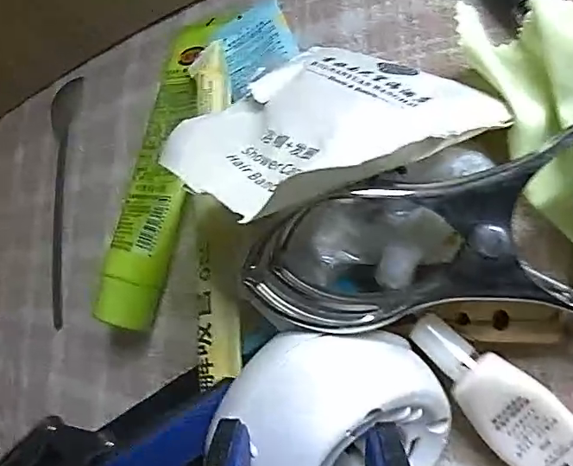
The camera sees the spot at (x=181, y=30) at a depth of 26 cm.
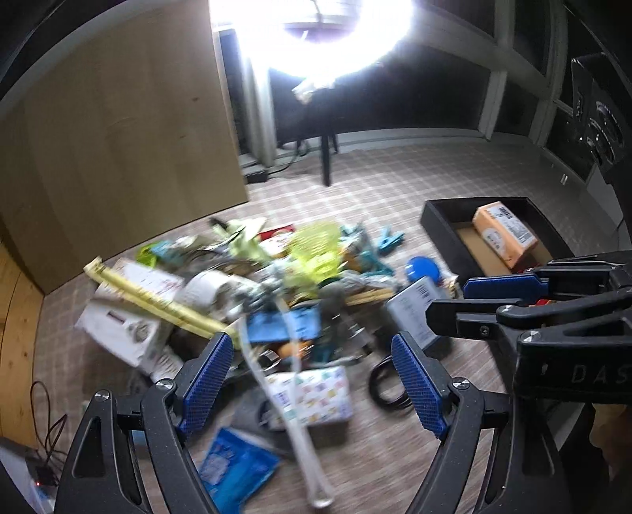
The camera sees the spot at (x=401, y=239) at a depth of 34 cm.
